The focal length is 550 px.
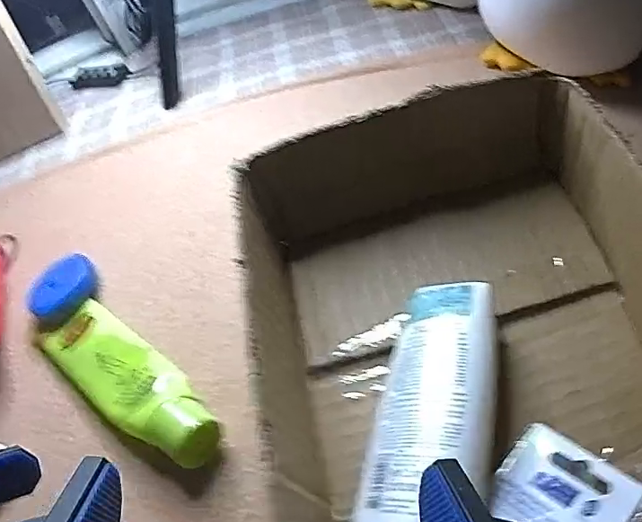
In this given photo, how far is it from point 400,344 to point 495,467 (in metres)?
0.065

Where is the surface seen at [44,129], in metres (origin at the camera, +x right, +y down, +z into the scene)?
(-0.249, -0.127, 0.455)

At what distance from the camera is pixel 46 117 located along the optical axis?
1.469 feet

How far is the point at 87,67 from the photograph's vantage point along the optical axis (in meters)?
0.518

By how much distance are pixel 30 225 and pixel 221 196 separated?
0.552 feet

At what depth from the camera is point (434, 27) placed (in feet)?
1.350

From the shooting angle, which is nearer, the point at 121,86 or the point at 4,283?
the point at 4,283

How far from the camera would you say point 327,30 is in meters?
0.445

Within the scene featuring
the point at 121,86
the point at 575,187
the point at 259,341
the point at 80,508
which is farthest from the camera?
the point at 121,86

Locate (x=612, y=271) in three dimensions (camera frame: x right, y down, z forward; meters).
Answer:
(0.142, 0.002, 0.243)

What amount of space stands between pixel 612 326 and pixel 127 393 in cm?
23.7

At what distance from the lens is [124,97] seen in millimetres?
469

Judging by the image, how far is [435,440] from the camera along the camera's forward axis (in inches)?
7.41

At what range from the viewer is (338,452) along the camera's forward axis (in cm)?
23.1

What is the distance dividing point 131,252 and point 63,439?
0.418 feet

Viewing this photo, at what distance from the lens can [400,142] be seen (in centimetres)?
26.9

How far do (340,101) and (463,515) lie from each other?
32.3cm

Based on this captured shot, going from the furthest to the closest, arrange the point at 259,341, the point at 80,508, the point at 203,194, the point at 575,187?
the point at 203,194, the point at 575,187, the point at 259,341, the point at 80,508

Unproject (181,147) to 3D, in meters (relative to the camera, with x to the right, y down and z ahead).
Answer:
(-0.100, -0.084, 0.390)

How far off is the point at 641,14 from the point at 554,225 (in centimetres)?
15.8

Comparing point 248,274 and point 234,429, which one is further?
point 234,429

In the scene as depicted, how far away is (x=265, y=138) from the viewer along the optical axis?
0.371 metres
